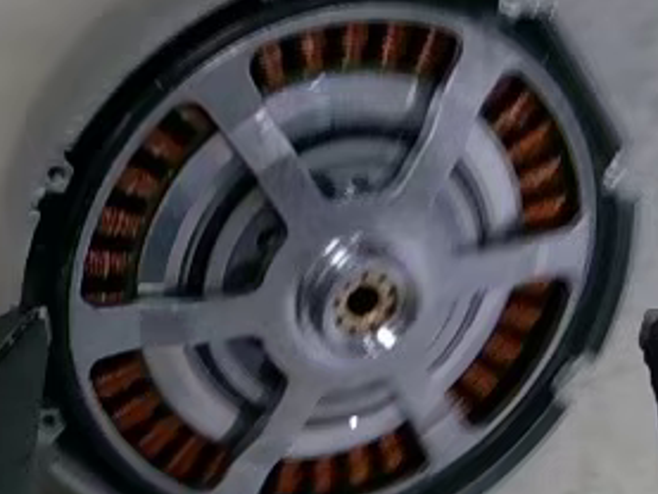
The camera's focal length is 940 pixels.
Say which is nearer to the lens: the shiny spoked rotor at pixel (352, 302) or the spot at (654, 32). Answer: the shiny spoked rotor at pixel (352, 302)
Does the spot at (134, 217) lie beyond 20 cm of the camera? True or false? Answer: false
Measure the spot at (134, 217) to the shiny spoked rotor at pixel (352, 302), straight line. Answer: around 3.2 cm
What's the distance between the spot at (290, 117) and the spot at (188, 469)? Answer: around 5.0 cm
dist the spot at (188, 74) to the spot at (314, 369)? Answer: around 4.4 cm
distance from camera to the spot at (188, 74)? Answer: around 11.2 cm
